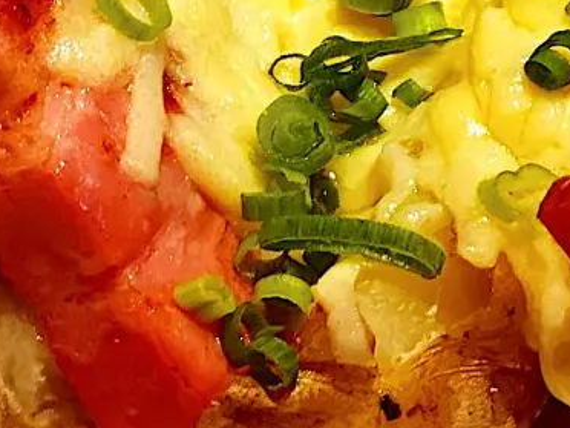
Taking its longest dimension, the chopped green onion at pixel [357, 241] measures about 0.7 inches.
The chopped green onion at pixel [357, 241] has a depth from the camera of 10.9 inches.
